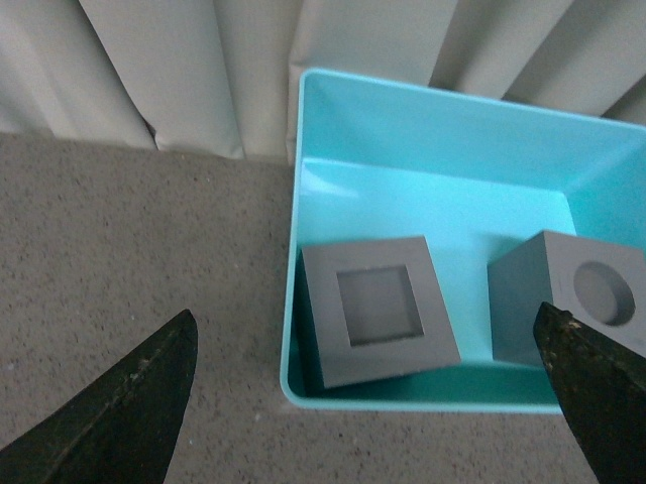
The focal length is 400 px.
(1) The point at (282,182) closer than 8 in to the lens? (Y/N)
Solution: N
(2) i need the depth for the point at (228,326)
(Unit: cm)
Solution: 31.8 cm
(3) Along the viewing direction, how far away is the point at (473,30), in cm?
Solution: 28.8 cm
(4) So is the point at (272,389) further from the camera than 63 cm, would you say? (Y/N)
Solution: N
